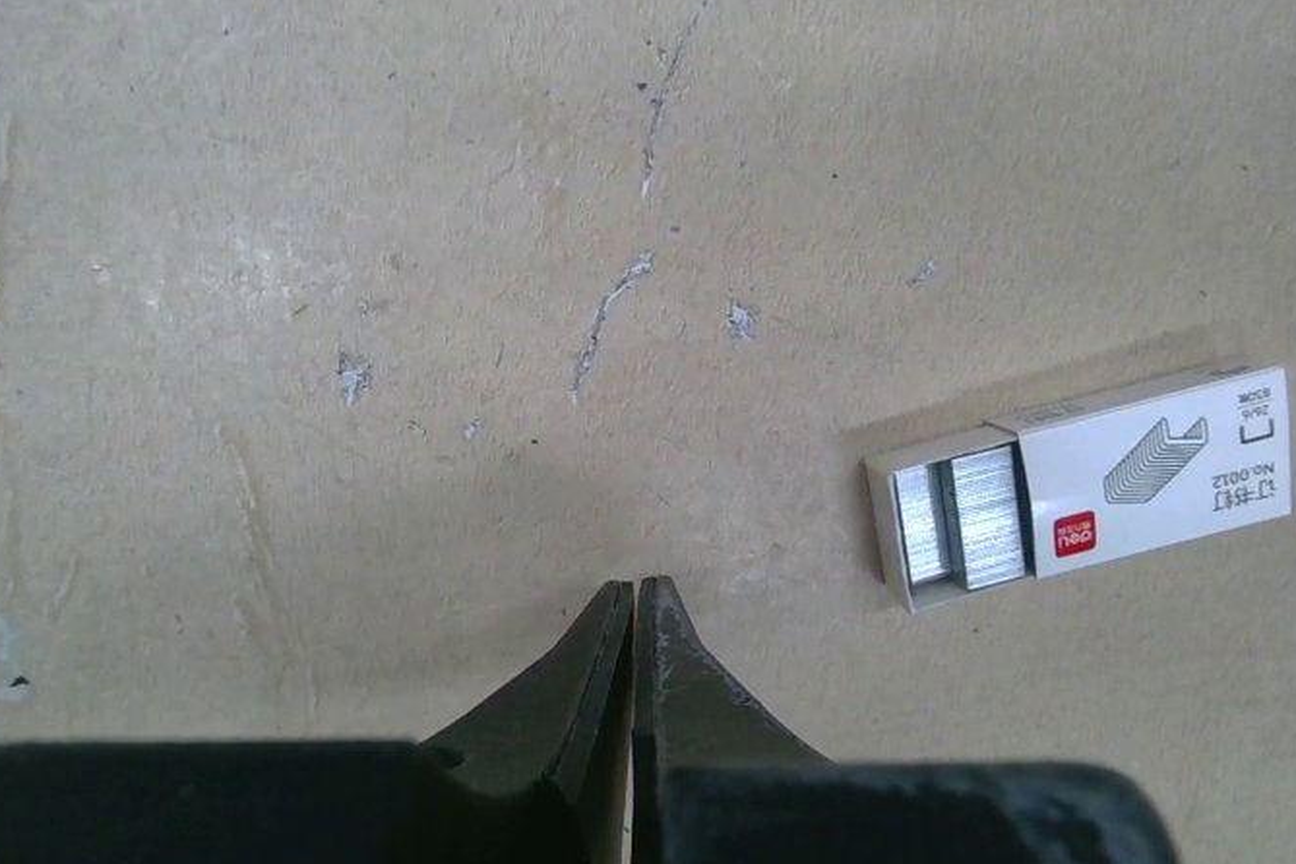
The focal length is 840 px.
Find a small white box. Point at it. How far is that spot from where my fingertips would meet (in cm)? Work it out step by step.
Where the fingertips would meet: at (639, 594), depth ≈ 14.8 cm
Small white box: at (1130, 469), depth ≈ 15.8 cm
Ahead = object depth − fingertip depth = 15.8 − 14.8 = 1.0 cm
Right of the fingertips ≈ 9.3 cm
Down from the fingertips ≈ -2.2 cm
Total distance = √(ahead² + right² + down²) = √(1.0² + 9.3² + (-2.2)²) = 9.6 cm
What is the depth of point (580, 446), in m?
0.157
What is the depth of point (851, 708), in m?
0.180
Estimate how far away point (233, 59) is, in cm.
13.4
